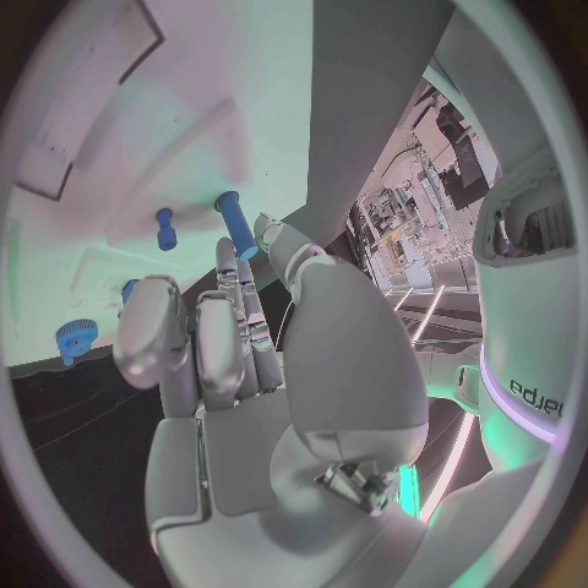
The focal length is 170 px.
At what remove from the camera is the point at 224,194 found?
116mm

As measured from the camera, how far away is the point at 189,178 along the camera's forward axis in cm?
8.6

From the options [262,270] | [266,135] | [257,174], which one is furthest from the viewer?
[262,270]

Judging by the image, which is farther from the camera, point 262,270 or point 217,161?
point 262,270

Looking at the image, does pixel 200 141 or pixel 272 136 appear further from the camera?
pixel 272 136

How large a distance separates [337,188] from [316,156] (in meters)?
0.108

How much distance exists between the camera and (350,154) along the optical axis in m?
0.172

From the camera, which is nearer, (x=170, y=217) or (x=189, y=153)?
(x=189, y=153)

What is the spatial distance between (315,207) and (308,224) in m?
0.055

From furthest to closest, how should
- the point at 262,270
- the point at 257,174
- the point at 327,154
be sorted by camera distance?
the point at 262,270
the point at 327,154
the point at 257,174

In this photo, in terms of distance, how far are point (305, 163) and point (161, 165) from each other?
129 mm

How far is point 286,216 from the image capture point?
0.226 metres

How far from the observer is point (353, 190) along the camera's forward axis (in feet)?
0.928

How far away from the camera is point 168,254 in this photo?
0.132 m

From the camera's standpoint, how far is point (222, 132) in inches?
2.96

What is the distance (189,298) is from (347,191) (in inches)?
12.94

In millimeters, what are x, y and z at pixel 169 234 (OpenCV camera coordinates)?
(-78, -31, 90)

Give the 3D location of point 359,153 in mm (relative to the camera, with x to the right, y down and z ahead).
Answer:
(94, -148, 178)

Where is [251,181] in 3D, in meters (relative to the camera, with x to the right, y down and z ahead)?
(-0.031, -0.076, 0.128)

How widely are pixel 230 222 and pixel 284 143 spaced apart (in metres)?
0.066

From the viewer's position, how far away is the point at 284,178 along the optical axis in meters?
0.150

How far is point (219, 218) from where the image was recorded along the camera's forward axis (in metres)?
0.141

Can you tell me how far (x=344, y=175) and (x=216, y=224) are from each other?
0.617 feet
